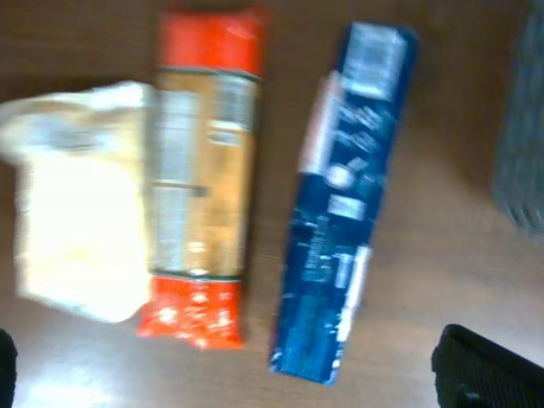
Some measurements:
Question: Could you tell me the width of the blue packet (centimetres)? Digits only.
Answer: 6.1

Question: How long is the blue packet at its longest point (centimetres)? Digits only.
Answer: 26.8

